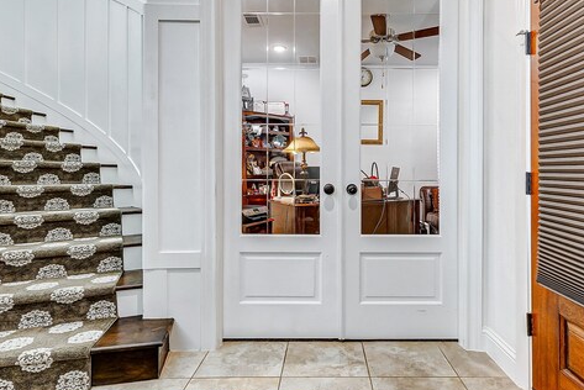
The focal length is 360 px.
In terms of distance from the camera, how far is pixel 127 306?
2248 millimetres

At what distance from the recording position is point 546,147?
58.3 inches

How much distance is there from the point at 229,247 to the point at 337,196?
0.76 meters

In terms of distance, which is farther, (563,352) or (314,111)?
(314,111)

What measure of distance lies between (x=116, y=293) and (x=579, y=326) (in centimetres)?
230

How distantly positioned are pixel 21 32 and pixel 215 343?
3.59 metres

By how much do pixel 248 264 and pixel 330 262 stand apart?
1.71ft

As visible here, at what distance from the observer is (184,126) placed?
219cm

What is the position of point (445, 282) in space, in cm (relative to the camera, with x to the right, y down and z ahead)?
(97, 55, 223)

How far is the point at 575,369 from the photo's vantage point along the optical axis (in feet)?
4.56

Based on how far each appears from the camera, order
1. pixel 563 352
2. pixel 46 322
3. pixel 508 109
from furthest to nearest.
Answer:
pixel 46 322
pixel 508 109
pixel 563 352

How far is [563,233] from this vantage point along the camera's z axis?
1.38m

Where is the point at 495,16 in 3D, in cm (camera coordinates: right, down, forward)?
(116, -102, 190)

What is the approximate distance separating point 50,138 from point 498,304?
3765 mm

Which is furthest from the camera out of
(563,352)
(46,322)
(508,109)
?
(46,322)

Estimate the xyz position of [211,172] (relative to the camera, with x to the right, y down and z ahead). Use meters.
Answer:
(-0.47, -0.14, 2.22)

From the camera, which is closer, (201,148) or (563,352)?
(563,352)

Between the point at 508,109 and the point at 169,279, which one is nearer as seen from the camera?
the point at 508,109

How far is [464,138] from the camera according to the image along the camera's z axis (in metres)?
2.13

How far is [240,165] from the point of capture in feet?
7.72

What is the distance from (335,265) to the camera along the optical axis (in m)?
2.31

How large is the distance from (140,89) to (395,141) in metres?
2.40

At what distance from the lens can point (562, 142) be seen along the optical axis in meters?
1.37
